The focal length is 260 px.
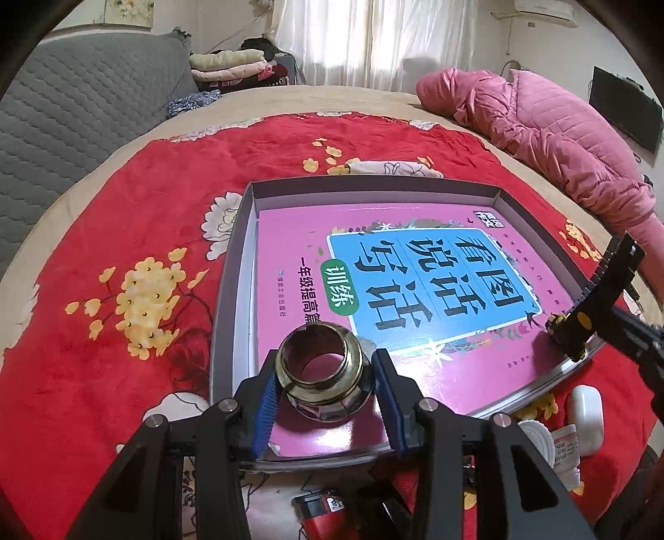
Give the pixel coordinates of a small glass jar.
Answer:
(324, 370)

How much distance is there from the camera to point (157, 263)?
177 millimetres

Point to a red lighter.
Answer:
[328,511]

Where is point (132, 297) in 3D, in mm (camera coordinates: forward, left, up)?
(154, 152, -5)

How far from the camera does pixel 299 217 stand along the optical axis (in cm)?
22.4

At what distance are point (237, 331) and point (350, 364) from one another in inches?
2.78

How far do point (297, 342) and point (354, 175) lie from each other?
18.6 centimetres

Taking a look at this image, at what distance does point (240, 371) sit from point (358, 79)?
284.3 centimetres

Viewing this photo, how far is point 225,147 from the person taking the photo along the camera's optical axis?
0.357m

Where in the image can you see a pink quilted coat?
[560,125]

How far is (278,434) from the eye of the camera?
0.108m

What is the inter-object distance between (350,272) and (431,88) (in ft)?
3.416

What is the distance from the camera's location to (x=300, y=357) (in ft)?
0.365

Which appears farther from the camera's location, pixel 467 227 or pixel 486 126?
pixel 486 126

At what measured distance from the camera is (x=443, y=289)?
0.172 metres

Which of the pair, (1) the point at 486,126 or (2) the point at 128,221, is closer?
(2) the point at 128,221

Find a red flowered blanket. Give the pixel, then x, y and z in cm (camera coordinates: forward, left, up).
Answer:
(125, 233), at (20.1, 21.7, 6.1)

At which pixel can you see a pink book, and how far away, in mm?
(399, 291), 171 mm

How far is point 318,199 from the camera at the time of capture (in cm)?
23.6

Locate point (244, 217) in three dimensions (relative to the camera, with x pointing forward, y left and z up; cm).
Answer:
(19.0, 6.8, 5.8)

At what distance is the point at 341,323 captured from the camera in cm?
15.3

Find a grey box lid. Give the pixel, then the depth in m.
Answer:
[233, 266], 0.152 m

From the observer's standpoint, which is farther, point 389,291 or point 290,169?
point 290,169
